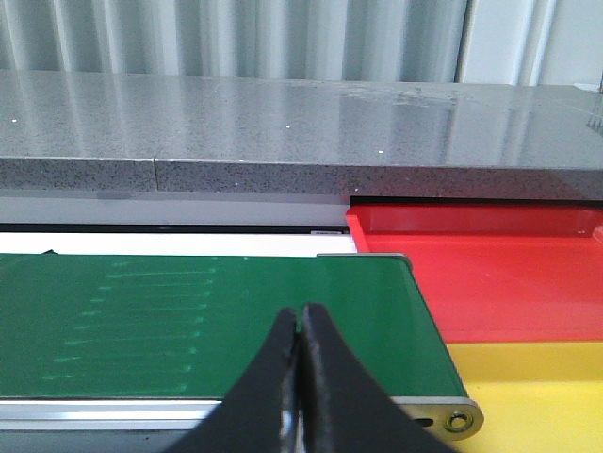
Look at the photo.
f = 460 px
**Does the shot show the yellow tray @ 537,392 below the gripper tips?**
Yes.

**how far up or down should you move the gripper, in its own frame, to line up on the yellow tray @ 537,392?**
Down 0.170 m.

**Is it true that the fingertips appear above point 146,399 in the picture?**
Yes.

